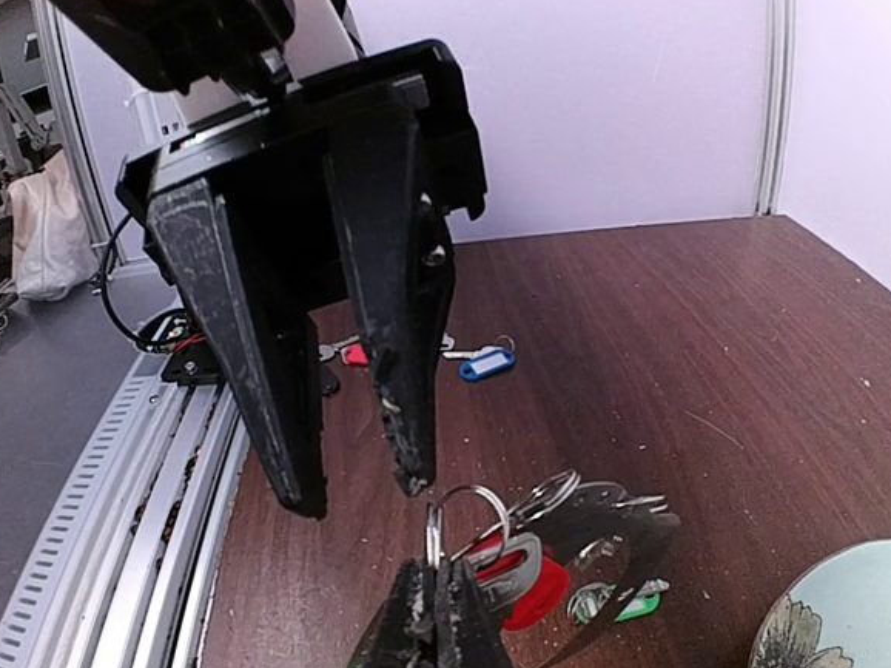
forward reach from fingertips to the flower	36 millimeters
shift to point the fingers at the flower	Right by 183 millimeters, then down by 146 millimeters
